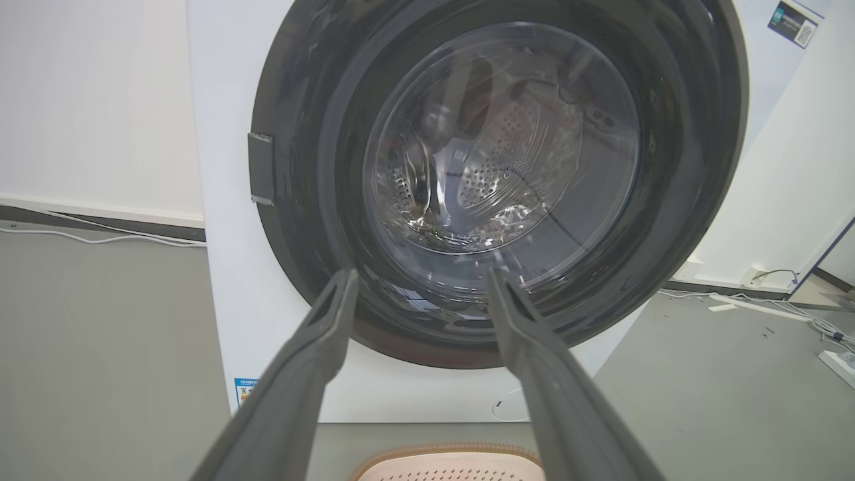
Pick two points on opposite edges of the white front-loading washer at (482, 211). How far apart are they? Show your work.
Physical size ≈ 53.6 cm
Edge pixels: (204, 211), (715, 211)
Size in pixels = 715 − 204 = 511 px
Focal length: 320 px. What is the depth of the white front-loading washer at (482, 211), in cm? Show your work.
Distance = focal length × physical size / size in pixels = 320 × 53.6 / 511 = 33.6 cm
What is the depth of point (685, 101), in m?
0.298
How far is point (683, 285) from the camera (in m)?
1.029
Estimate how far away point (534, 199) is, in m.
0.395
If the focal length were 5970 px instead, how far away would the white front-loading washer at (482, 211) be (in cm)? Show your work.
Distance = focal length × physical size / size in pixels = 5970 × 53.6 / 511 = 626.2 cm
